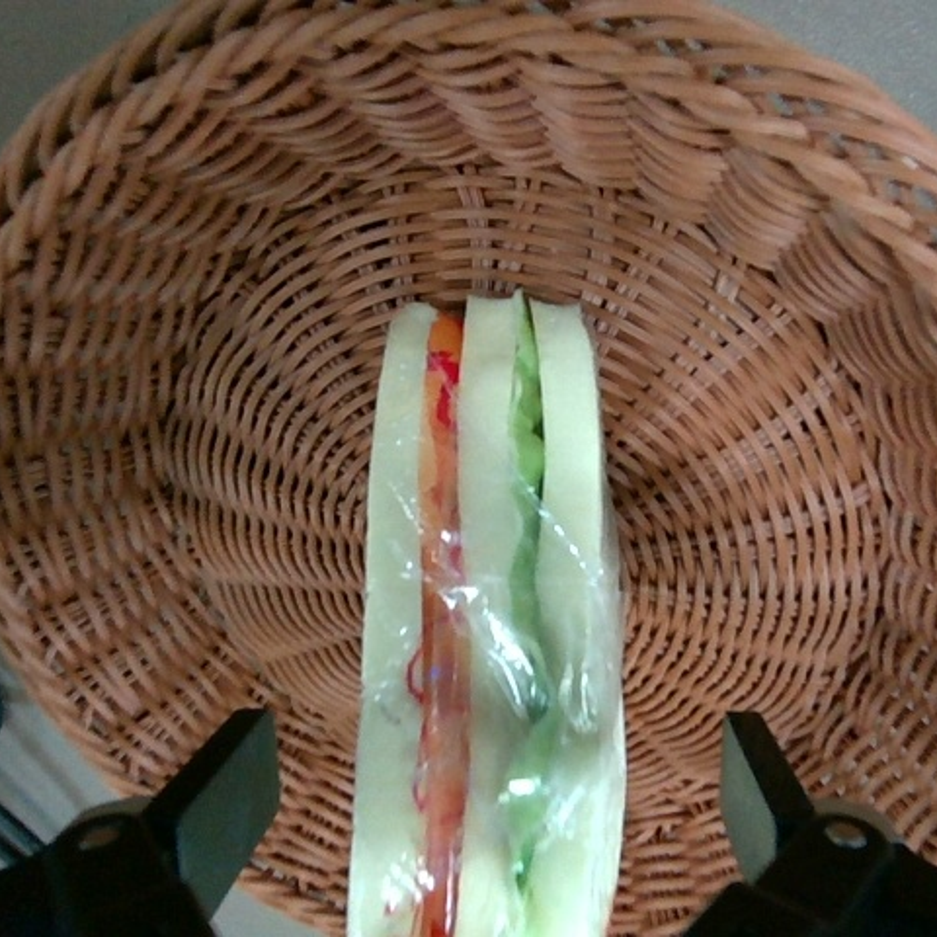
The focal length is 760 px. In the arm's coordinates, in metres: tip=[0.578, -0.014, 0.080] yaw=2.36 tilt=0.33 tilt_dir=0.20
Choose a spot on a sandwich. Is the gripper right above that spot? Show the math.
Sandwich: pixel (487, 643)
Spot straight below the gripper: (505, 721)
Offset right in the picture ≈ -0.001 m
Offset up in the picture ≈ 0.024 m
Picture right, in the arm's axes = (cos(yaw), sin(yaw)) = (cos(2.36), sin(2.36)) = (-0.710, 0.704)
Picture up, in the arm's axes = (-sin(yaw), cos(yaw)) = (-0.704, -0.710)
Move = offset right · picture right + offset up · picture up = -0.001 · (-0.710, 0.704) + 0.024 · (-0.704, -0.710) = (-0.016, -0.018) m
Target = tip + move = (0.578, -0.014) + (-0.016, -0.018) = (0.562, -0.032) m
Distance to move = √((-0.016)² + (-0.018)²) = 0.024 m
Lined up (within 0.02 m)? 0.024 ≥ 0.02, so no
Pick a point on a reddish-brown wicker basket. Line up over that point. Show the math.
Reddish-brown wicker basket: pixel (871, 488)
Spot straight below the gripper: (505, 721)
Offset right in the picture ≈ 0.082 m
Offset up in the picture ≈ 0.031 m
Picture right, in the arm's axes = (cos(yaw), sin(yaw)) = (cos(2.36), sin(2.36)) = (-0.710, 0.704)
Picture up, in the arm's axes = (-sin(yaw), cos(yaw)) = (-0.704, -0.710)
Move = offset right · picture right + offset up · picture up = 0.082 · (-0.710, 0.704) + 0.031 · (-0.704, -0.710) = (-0.080, 0.036) m
Target = tip + move = (0.578, -0.014) + (-0.080, 0.036) = (0.498, 0.022) m
Distance to move = √((-0.080)² + 0.036²) = 0.088 m
Already lined up (within 0.02 m)? 0.088 ≥ 0.02, so no
